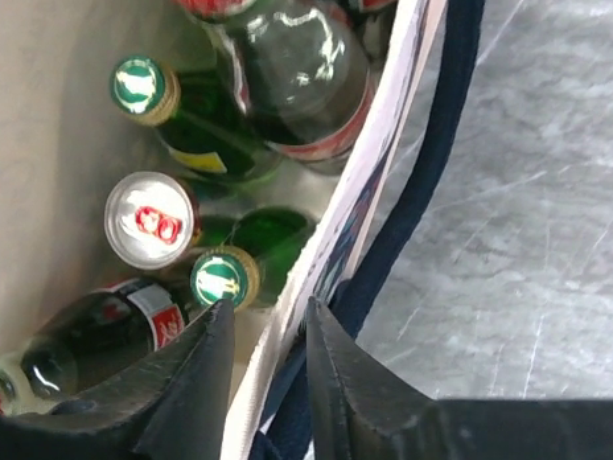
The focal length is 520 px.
Q: Where does the green bottle seen at (201,126) sit, left or right, with respect to the gripper? Format: JSON
A: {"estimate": "left"}
Q: How far is the Coca-Cola bottle seen at (292,65) laterally from where the fingertips are? Use cm. Format: JSON Positive means right.
A: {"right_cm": 0.7}
Q: Does the can seen at (163,218) lie left or right of the jaws? Format: JSON
A: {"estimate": "left"}
Q: How far apart are the fingertips and the navy handle seen at (278,452)? Use cm. Format: JSON
A: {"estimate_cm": 4.2}
Q: how far do I still have to push forward to be even with the Coca-Cola bottle seen at (292,65)
Use cm. Format: JSON
A: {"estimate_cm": 7.4}
Q: remaining fingertip advance to the green bottle seen at (201,126)? Use cm. Format: JSON
A: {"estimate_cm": 14.0}
